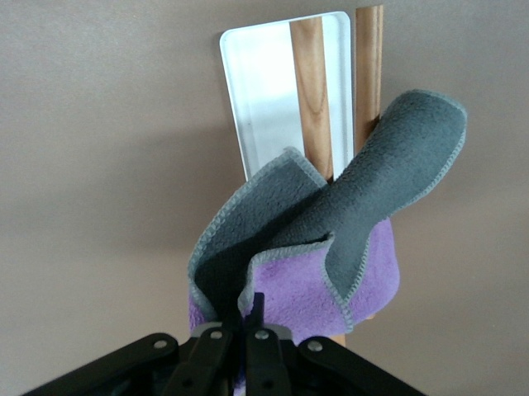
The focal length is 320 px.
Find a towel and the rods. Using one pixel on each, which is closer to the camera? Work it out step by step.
Towel: pixel (331, 247), depth ≈ 16.9 cm
Rods: pixel (310, 82), depth ≈ 14.9 cm
Comparison: 14.9 < 16.9
Answer: rods
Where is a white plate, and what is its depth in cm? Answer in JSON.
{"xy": [255, 91], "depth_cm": 26.6}
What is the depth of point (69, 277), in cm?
32.2
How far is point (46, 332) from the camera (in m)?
0.348
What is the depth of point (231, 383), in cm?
11.8
